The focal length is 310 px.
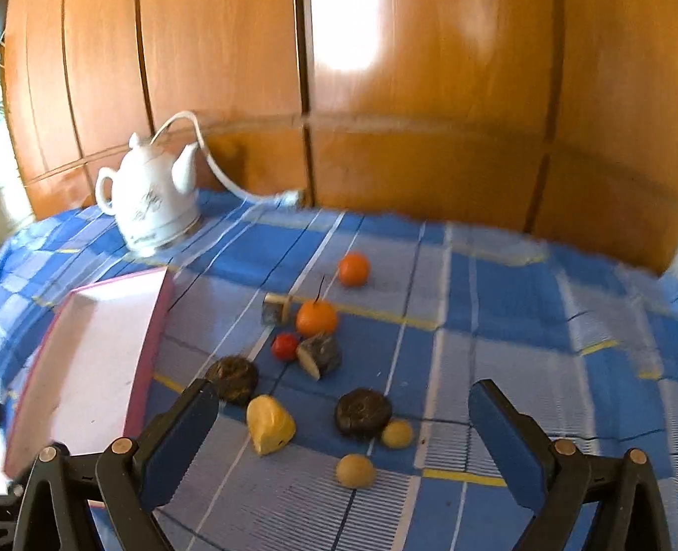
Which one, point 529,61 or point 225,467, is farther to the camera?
point 529,61

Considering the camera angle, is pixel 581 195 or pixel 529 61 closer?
pixel 529 61

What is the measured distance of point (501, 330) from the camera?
0.958ft

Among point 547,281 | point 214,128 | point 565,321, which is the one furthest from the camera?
point 214,128

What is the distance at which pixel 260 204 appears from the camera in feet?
1.790

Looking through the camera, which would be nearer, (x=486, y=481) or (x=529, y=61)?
(x=486, y=481)

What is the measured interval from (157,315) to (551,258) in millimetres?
535

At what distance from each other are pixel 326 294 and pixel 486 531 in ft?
0.939

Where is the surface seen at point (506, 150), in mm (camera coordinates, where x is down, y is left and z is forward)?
(-192, -250, 385)

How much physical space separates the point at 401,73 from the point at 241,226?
344mm

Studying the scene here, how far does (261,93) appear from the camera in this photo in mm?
439

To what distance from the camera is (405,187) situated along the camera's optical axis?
0.474 metres

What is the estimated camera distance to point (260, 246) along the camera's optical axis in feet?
1.408

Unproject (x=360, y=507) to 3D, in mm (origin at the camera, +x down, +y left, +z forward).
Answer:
(159, -14, 167)

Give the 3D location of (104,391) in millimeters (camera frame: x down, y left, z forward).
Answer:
(115, 241, 230)

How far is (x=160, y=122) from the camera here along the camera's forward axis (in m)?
0.515

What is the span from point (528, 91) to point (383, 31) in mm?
224

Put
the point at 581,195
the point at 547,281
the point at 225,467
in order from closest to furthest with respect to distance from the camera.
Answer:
the point at 225,467 < the point at 547,281 < the point at 581,195

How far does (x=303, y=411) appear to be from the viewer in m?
0.234

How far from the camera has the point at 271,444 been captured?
0.194 metres

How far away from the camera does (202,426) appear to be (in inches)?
3.29

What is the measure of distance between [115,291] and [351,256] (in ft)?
1.067

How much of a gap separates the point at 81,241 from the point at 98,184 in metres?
0.214
